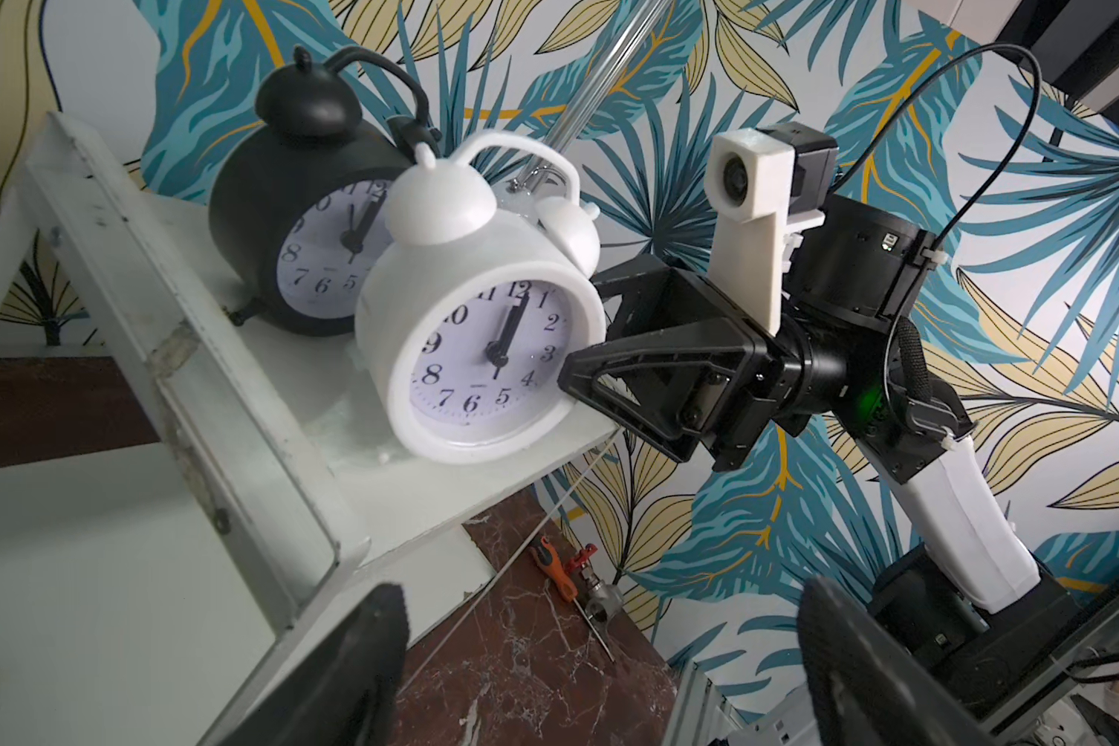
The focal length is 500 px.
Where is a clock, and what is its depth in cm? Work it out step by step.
Position in the image: (481, 302)
Edge pixels: (358, 306), (592, 287)
Size in the image = sqrt((592 - 358)**2 + (306 - 287)**2) = 235 px
Physical size ~ 8.2 cm
Distance = focal length * physical size / size in the image = 500 * 8.2 / 235 = 17.4 cm
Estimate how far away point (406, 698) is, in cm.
48.0
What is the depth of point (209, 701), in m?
0.250
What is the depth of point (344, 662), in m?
0.073
